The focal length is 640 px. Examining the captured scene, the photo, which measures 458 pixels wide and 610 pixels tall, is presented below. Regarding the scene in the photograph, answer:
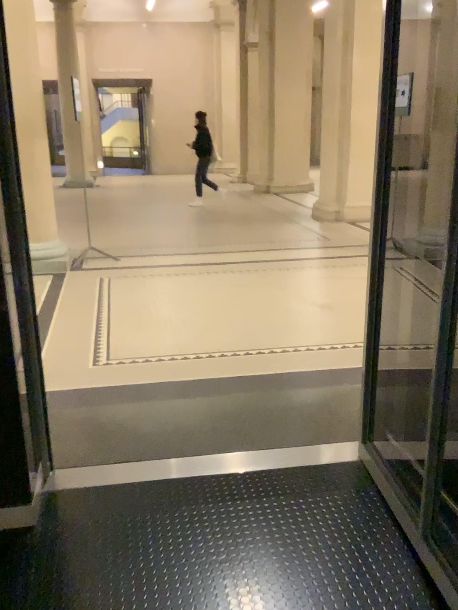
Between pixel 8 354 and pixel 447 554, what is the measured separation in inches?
61.1

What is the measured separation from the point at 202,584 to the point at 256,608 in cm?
19

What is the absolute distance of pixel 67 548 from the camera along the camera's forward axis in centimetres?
216

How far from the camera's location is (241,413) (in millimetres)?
3182

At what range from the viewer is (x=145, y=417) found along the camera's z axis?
316cm

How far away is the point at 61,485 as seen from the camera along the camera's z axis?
252 centimetres

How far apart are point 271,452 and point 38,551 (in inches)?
42.0

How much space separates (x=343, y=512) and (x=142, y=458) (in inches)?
35.1

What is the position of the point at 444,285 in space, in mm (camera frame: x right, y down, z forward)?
(619, -55, 1844)

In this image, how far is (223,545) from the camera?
2182 millimetres

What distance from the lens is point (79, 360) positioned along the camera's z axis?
389 cm

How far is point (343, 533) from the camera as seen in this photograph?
7.36 ft

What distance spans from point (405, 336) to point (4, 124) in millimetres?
2902

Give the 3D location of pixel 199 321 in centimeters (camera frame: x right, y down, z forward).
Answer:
(-21, 12, 459)

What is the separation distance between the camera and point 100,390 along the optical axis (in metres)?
3.47

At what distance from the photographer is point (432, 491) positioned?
219 cm

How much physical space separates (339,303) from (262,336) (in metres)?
0.93

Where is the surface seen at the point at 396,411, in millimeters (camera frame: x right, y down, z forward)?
(798, 506, 3035)
